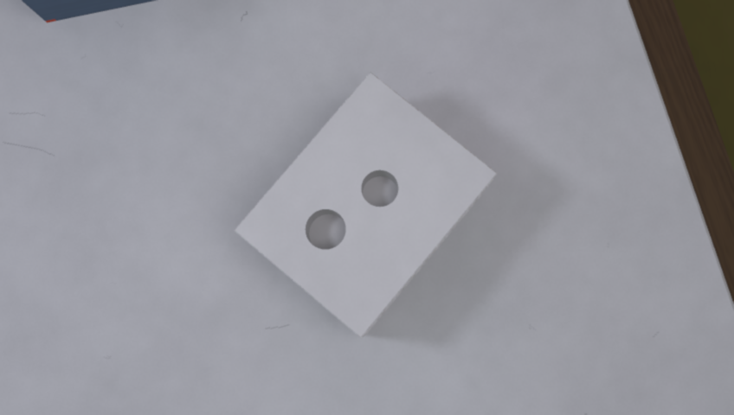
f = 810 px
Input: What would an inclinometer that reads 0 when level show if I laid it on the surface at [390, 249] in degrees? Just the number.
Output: 0
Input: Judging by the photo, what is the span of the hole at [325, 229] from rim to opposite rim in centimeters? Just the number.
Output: 1.9
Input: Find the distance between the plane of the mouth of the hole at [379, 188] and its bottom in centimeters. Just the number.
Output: 1.7
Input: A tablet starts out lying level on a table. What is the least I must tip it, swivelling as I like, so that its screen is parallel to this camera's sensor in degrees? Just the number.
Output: 8
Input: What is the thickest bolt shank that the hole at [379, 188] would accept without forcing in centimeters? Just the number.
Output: 1.7
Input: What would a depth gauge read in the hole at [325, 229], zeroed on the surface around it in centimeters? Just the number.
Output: 1.8
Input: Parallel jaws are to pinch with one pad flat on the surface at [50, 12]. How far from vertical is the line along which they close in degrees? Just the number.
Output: 90
